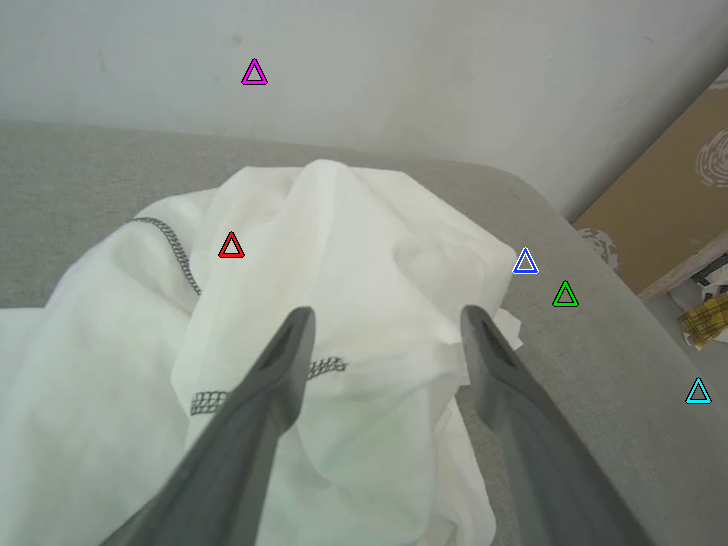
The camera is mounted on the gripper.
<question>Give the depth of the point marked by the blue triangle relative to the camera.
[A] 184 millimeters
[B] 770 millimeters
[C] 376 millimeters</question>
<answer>[C]</answer>
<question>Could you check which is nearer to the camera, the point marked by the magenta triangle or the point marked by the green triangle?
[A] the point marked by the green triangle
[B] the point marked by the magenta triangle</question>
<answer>[A]</answer>
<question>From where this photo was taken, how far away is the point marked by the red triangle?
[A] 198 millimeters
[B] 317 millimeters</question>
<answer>[A]</answer>
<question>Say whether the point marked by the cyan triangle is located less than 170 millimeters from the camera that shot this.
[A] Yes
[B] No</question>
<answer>[B]</answer>
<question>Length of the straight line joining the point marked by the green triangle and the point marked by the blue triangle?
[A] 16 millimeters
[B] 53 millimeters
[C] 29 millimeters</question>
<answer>[B]</answer>
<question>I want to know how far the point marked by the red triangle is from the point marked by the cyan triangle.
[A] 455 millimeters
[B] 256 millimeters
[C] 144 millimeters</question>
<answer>[A]</answer>
